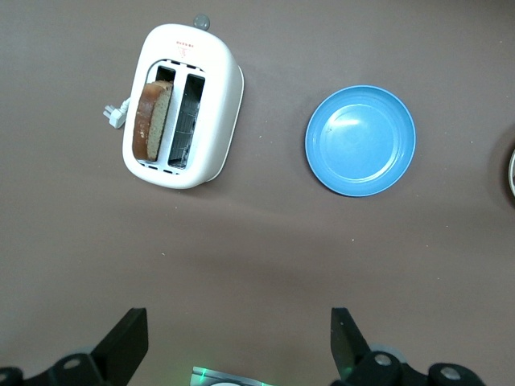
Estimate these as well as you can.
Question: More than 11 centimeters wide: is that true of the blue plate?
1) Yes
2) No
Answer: 1) Yes

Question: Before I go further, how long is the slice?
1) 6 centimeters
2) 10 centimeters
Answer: 2) 10 centimeters

